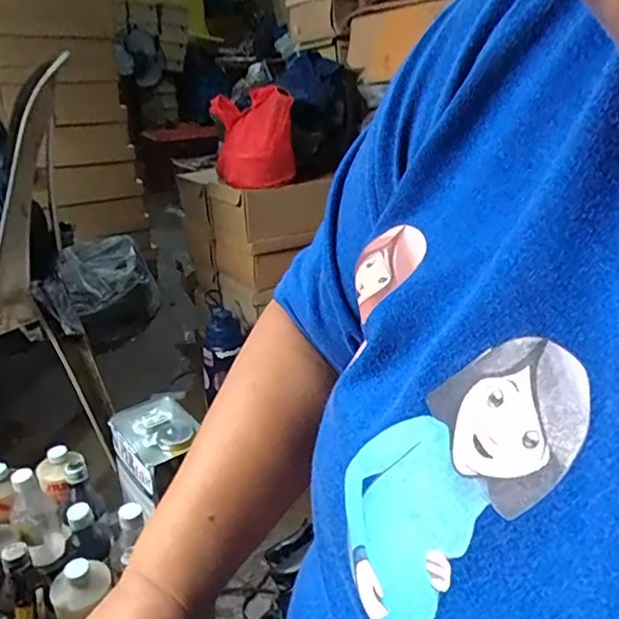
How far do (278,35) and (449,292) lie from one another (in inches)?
105.48

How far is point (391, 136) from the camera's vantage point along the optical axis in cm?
23.8

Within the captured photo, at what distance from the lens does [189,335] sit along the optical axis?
1628 millimetres

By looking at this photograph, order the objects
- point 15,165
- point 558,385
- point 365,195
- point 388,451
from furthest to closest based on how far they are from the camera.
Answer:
point 15,165, point 365,195, point 388,451, point 558,385

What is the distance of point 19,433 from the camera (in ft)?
4.12

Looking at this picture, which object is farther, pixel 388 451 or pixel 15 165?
pixel 15 165

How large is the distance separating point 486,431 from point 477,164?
0.10m

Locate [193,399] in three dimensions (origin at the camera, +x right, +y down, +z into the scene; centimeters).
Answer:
(-28.3, 21.8, 134.9)

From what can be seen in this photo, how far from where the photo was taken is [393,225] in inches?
9.06

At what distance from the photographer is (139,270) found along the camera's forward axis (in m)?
1.65

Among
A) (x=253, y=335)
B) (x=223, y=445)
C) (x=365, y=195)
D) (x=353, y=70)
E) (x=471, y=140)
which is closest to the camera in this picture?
(x=471, y=140)

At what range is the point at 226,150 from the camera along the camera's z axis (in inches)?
44.78

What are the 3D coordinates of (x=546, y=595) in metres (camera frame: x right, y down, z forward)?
(0.054, 0.066, 0.128)

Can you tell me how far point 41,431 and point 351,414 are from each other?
4.203ft

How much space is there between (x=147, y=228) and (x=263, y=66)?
45.95 inches

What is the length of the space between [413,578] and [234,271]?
3.556ft

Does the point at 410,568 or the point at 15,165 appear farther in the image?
the point at 15,165

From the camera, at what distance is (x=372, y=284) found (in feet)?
0.71

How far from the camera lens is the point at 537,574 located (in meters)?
0.13

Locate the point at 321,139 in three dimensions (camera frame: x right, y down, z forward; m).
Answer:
(0.025, -0.359, 1.170)

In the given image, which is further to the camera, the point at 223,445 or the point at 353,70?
the point at 353,70

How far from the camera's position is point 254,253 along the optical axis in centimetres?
111.2

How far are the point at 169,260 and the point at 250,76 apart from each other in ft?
3.63
